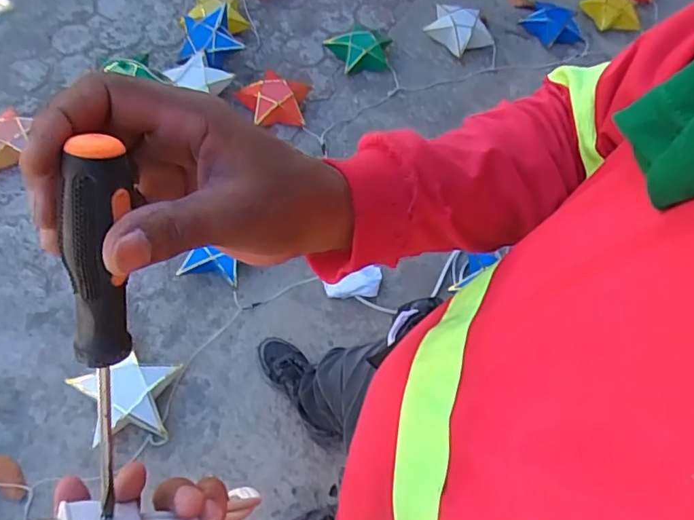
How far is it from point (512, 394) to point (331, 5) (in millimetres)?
2256

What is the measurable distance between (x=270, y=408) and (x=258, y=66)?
123.5cm

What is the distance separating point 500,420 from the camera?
25.7 centimetres

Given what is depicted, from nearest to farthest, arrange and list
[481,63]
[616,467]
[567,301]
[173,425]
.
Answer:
[616,467]
[567,301]
[173,425]
[481,63]

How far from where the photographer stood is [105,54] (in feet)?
6.36

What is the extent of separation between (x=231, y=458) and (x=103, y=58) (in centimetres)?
149.3

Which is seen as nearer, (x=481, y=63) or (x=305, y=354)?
(x=305, y=354)

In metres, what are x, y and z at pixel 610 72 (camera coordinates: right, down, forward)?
(0.150, -0.108, 0.320)

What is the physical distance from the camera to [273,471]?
1.40m

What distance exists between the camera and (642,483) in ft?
0.62

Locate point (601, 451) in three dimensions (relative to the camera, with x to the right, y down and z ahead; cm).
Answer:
(9.1, 6.9, 20.8)

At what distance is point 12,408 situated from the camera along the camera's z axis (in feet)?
4.34

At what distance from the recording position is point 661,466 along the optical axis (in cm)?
18.7

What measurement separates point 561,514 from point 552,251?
11.5 cm

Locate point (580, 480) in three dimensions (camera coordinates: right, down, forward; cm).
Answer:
(8.5, 8.1, 21.0)

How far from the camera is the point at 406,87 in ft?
6.62

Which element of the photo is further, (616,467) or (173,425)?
(173,425)

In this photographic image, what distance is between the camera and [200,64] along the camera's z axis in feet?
5.76

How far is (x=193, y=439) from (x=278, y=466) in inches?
8.93

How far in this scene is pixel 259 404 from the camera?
142.1 cm

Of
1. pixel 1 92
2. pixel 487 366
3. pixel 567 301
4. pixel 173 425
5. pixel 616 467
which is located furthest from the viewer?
pixel 1 92

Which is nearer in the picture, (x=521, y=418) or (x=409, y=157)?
(x=521, y=418)

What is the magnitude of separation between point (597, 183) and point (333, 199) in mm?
124
